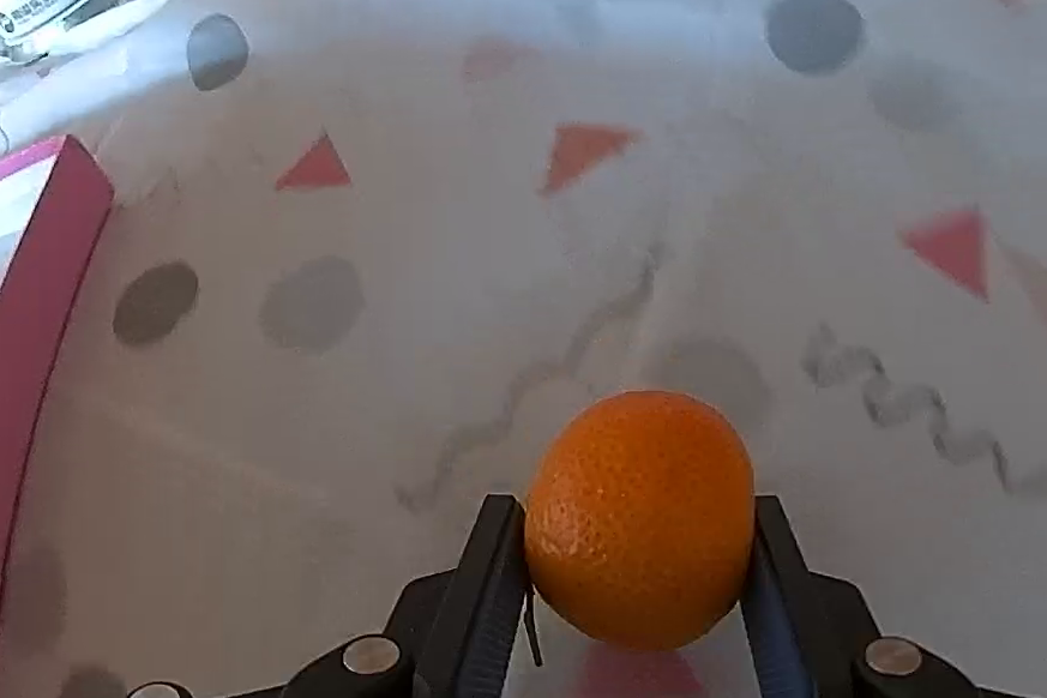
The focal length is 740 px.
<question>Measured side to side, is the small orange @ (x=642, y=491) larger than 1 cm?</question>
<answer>yes</answer>
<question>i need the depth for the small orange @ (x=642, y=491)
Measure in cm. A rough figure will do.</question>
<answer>It's roughly 10 cm from the lens.</answer>
